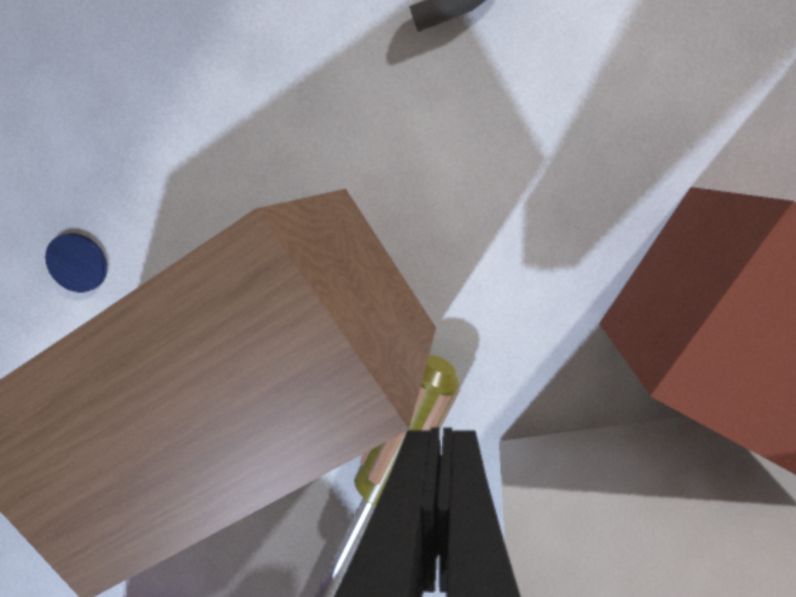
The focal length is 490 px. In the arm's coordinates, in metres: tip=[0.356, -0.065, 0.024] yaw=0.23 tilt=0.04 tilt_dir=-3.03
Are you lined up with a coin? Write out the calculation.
Coin: at (76, 262)
Going straight down, the gripper lands at: (451, 389)
Error right in the picture ~ -0.115 m
Error up in the picture ~ 0.033 m
Picture right, in the arm's axes = (cos(yaw), sin(yaw)) = (cos(0.23), sin(0.23)) = (0.974, 0.228)
Picture up, in the arm's axes = (-sin(yaw), cos(yaw)) = (-0.228, 0.974)
Move = error right * picture right + error up * picture up = -0.115 * (0.974, 0.228) + 0.033 * (-0.228, 0.974) = (-0.120, 0.006) m
Target = tip + move = (0.356, -0.065) + (-0.120, 0.006) = (0.236, -0.059) m
Distance to move = sqrt((-0.120)**2 + 0.006**2) = 0.120 m
Lined up (within 0.02 m)? 0.120 >= 0.02, so no
